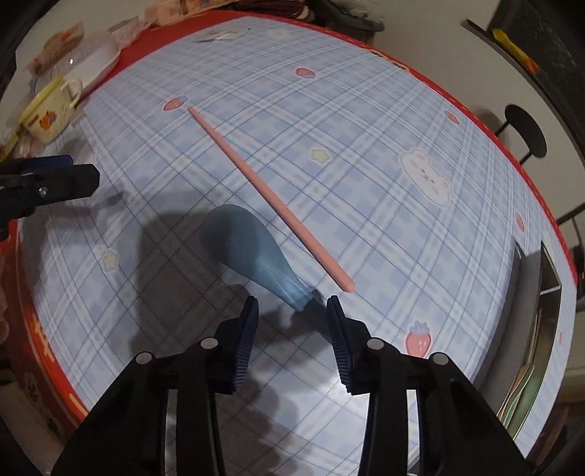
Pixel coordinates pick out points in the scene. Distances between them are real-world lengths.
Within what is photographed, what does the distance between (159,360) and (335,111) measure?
0.24 meters

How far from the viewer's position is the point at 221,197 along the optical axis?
0.514 ft

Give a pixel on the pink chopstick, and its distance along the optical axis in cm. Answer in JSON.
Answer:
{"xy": [269, 196], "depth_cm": 15.8}

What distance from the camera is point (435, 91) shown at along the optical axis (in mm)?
255

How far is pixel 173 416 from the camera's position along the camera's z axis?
104 mm

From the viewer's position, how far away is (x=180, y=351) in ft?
0.40

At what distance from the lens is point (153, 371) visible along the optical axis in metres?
0.06

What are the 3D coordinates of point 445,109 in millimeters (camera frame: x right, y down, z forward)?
(238, -206, 238)

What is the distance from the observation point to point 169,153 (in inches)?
6.57

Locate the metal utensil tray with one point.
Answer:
(527, 289)

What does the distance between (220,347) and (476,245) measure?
22.9 cm

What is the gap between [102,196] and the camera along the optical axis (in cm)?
15.0

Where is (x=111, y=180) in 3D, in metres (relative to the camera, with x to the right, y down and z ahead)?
(-0.168, -0.059, 0.155)

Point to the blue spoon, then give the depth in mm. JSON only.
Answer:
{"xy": [252, 253], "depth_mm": 127}

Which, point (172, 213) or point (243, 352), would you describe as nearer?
point (243, 352)

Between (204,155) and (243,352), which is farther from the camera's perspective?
(204,155)

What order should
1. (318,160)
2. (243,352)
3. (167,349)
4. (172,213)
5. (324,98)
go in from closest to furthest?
(243,352)
(167,349)
(172,213)
(318,160)
(324,98)

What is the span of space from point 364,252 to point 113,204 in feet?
0.69

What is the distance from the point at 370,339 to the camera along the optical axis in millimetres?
78

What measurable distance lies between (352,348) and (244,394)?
86 mm
